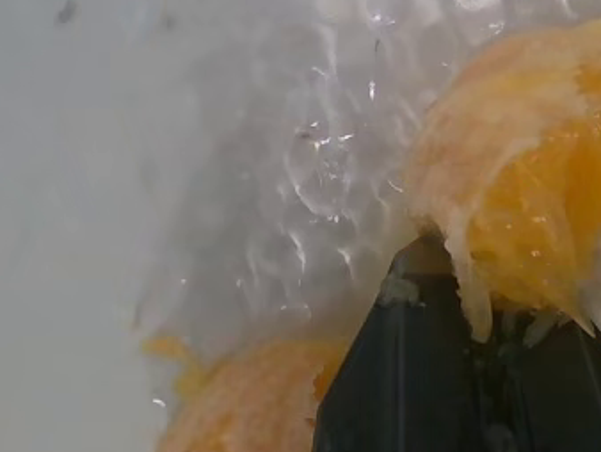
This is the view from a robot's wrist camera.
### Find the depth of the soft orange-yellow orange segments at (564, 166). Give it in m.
0.071 m

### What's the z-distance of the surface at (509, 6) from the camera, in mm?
100 mm

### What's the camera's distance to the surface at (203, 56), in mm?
121 mm

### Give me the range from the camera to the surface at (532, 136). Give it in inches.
2.8 in

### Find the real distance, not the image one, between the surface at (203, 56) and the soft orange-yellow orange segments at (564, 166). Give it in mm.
70 mm

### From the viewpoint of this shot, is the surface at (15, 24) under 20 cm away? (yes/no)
Yes

